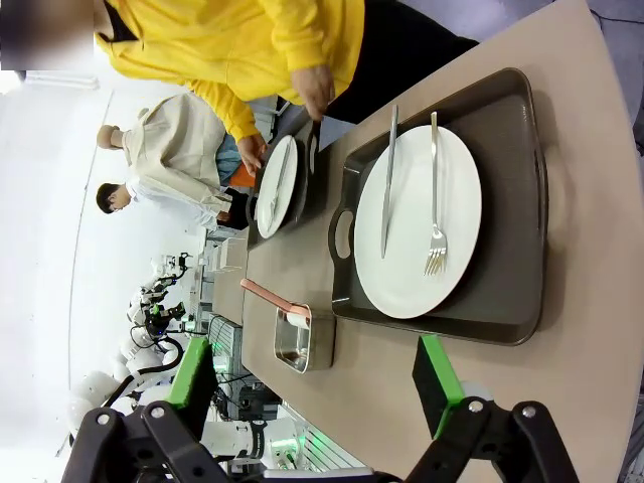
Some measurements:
How much further from the lens than the spot at (361, 131) is the spot at (190, 151)?
Answer:
Roughly 4.0 ft farther from the camera.
Roughly how far is the spot at (329, 133) from the spot at (190, 151) in the actual scene?
Answer:
About 4.1 ft apart.
How much distance separates the camera from the spot at (252, 404)?
Answer:
About 7.6 ft.
How far is it from the spot at (361, 131) over to the spot at (252, 404)?
Answer:
~7.1 ft
Can you tell how far the spot at (36, 123) is from the camera?
Answer:
12.1 ft from the camera.
What's the camera's distance to the spot at (329, 133)?
Answer:
Close to 9.1 ft.
